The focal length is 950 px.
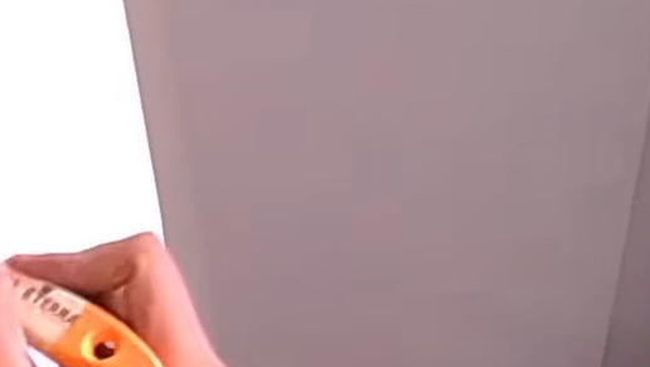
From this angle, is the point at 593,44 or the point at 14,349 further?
the point at 593,44

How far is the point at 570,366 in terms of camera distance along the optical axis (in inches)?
69.70

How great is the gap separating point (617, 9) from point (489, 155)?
469 mm

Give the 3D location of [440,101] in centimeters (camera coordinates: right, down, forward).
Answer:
(22.4, -16.2, 187.3)

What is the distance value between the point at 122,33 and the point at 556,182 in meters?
1.33

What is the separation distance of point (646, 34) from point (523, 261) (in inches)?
23.15

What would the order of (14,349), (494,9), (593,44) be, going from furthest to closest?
(494,9)
(593,44)
(14,349)

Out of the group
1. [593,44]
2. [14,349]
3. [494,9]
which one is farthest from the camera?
[494,9]

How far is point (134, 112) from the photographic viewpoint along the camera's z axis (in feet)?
1.65

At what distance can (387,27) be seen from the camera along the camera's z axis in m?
1.90

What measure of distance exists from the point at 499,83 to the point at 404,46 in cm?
22.8

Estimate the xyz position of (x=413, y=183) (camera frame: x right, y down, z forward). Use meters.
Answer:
(0.184, -0.002, 2.008)

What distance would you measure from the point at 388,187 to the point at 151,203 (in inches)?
60.28

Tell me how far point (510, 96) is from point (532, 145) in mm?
97

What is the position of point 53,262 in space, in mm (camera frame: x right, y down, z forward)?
(-89, 26, 306)

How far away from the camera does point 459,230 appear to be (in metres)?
1.95

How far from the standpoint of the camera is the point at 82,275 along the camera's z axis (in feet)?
1.00

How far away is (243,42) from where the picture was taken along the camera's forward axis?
2096 mm

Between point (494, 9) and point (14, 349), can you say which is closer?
point (14, 349)

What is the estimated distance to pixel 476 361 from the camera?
77.71 inches

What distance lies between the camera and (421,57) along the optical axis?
1877mm

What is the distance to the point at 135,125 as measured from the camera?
1.662 feet
